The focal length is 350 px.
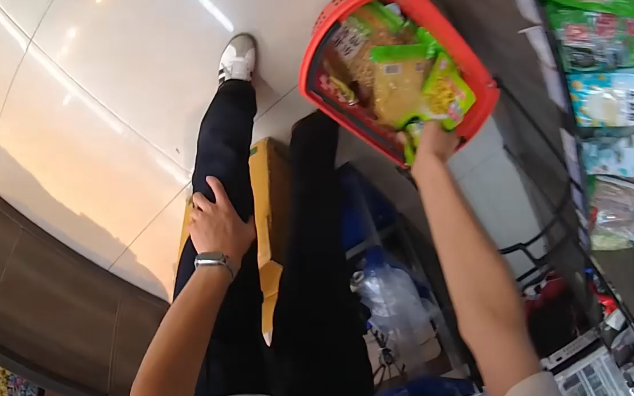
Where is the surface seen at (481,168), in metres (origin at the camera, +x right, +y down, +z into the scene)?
(0.706, -0.121, 1.387)

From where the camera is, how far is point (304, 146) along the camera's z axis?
1029 millimetres

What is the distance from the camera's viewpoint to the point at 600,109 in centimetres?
45.0

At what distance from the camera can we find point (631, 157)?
51.1 centimetres

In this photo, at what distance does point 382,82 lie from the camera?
775 millimetres

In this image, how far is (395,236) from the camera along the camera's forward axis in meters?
1.405

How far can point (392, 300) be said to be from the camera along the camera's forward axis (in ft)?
3.009

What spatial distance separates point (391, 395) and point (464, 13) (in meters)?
0.946

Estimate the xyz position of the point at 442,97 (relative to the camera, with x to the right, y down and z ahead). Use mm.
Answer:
(228, -184, 594)

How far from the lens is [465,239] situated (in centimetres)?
40.5

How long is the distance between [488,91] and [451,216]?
0.478 metres

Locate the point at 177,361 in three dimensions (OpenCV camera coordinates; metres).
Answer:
(-0.149, 0.171, 0.316)

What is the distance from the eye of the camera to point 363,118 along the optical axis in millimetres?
817

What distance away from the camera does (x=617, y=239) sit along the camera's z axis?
2.519ft
